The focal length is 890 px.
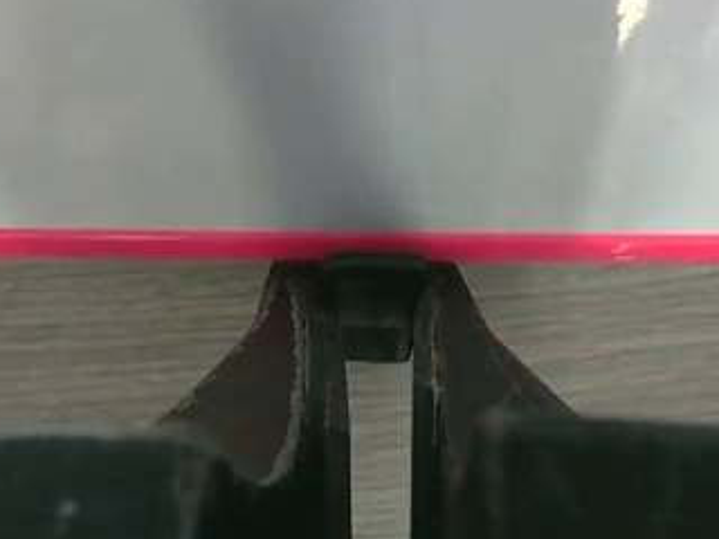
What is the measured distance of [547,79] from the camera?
144mm

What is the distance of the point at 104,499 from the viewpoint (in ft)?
0.12

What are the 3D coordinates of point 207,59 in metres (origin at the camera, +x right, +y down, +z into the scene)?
(-0.025, -0.034, 0.141)

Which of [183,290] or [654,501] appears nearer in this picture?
[654,501]

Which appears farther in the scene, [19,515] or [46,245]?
[46,245]

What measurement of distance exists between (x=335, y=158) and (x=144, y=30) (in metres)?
0.04

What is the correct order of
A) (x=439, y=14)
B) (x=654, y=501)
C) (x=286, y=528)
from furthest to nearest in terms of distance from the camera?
(x=439, y=14)
(x=286, y=528)
(x=654, y=501)

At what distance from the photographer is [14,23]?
0.14 meters

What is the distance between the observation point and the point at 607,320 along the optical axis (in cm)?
15.7

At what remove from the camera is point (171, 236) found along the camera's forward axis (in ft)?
0.50

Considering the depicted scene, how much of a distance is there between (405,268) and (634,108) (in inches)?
1.92

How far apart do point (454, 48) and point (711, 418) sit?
85 millimetres

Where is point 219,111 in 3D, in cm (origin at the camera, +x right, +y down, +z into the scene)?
(-2.3, -2.6, 14.5)

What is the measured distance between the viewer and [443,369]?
0.315ft

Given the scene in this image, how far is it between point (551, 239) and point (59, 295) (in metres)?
0.09

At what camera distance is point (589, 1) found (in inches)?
5.42

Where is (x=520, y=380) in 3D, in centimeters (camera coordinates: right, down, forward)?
(1.7, 1.1, 9.4)

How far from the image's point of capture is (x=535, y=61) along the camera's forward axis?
14.2cm

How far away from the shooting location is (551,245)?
0.15 meters

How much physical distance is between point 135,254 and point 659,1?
3.84 inches

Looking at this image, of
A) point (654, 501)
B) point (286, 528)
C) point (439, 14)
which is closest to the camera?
point (654, 501)

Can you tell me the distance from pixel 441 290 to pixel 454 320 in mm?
13

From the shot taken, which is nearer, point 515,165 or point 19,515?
point 19,515
